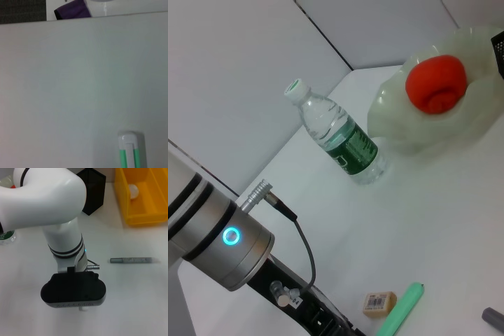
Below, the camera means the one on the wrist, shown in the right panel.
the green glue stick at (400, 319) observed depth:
40.5 cm
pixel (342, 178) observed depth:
69.2 cm
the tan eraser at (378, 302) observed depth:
43.1 cm
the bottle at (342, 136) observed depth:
57.6 cm
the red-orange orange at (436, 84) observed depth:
59.0 cm
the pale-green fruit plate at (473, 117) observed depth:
54.2 cm
